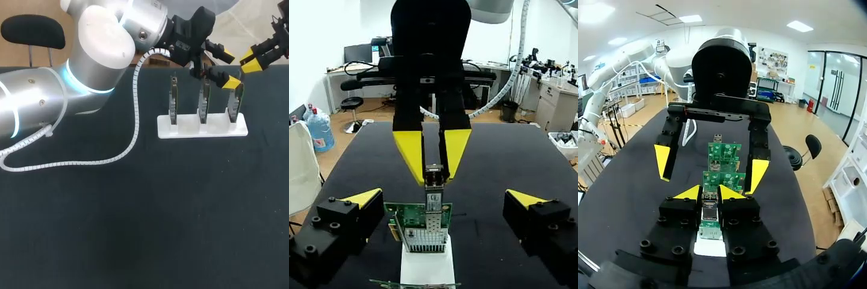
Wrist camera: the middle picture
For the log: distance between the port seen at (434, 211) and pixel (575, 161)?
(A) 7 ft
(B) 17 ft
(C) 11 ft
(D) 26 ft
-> A
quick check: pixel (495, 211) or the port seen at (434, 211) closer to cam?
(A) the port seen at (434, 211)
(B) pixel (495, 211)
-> A
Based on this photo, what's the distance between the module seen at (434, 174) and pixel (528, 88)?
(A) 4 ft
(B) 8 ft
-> B
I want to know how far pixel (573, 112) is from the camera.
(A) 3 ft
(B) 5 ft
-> B
